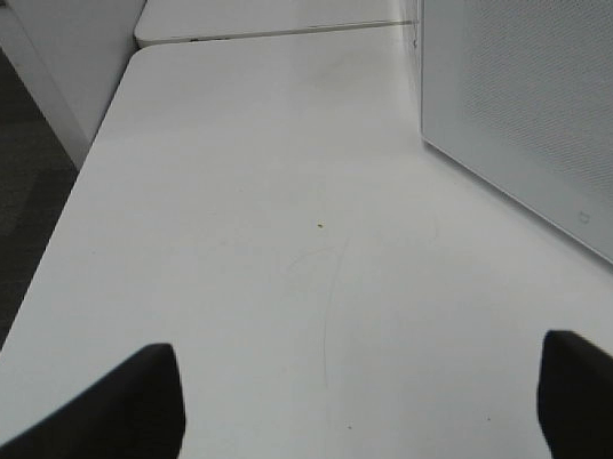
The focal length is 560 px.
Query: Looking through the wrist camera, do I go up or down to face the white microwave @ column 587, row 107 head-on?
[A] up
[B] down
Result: [A]
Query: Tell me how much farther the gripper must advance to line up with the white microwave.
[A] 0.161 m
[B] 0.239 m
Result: [B]
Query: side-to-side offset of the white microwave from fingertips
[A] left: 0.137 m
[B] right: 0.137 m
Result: [B]
